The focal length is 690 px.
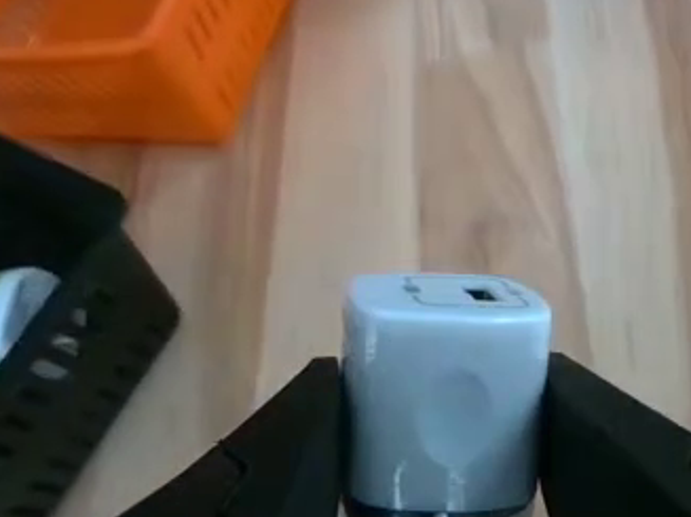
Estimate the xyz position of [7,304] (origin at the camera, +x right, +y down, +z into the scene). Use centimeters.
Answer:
(-9.1, 1.3, 19.2)

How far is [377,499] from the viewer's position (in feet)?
0.303

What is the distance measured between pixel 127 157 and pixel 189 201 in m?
0.039

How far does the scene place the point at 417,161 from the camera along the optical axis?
20.3 centimetres

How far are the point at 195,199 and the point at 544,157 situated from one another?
0.113 metres

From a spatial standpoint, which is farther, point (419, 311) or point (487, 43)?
point (487, 43)

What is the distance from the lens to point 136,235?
0.233 meters

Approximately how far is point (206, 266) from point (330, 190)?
0.045 meters

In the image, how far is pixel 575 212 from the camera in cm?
17.5

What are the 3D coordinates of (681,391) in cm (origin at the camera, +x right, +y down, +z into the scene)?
(7.3, 2.9, 14.4)

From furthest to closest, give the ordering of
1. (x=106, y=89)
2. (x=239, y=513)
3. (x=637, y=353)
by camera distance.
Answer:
(x=106, y=89) → (x=637, y=353) → (x=239, y=513)

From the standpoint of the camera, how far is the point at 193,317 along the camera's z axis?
20.7 centimetres

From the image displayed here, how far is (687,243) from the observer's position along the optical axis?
0.525ft

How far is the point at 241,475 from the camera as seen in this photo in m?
0.070

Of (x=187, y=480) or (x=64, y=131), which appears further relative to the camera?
(x=64, y=131)

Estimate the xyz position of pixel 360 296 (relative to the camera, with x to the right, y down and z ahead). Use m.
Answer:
(0.002, 0.005, 0.099)

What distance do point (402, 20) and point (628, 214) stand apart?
0.109m

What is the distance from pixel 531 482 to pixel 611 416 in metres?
0.019

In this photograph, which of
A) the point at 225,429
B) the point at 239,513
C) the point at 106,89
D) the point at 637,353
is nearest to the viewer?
the point at 239,513

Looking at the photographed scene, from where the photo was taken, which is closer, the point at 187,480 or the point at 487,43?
the point at 187,480

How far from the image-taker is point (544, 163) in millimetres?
186

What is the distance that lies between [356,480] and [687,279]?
10.3 cm

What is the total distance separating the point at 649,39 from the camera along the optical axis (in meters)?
0.193
